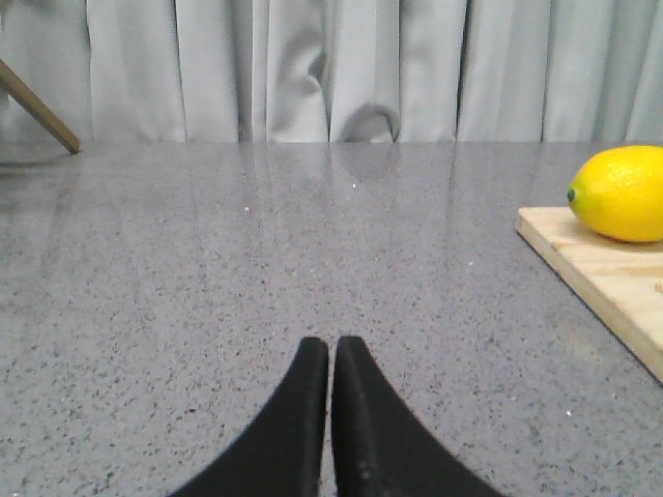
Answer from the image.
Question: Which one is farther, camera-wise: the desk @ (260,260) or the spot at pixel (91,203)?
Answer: the spot at pixel (91,203)

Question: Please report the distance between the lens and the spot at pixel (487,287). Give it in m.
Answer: 0.336 metres

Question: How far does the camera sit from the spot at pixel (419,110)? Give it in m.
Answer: 0.717 metres

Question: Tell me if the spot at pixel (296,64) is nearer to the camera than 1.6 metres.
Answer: yes

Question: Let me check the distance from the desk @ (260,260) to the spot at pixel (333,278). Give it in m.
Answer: 0.061 metres

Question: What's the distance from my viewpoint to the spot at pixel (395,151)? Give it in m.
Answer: 0.668 metres

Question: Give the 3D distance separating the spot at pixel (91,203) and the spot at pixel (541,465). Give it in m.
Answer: 0.438 metres

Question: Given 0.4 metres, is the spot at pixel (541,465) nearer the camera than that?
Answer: yes

